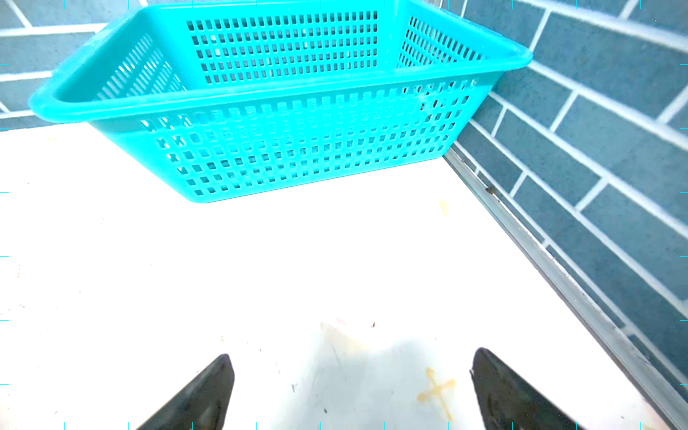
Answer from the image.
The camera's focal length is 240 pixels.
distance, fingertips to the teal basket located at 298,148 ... 164 mm
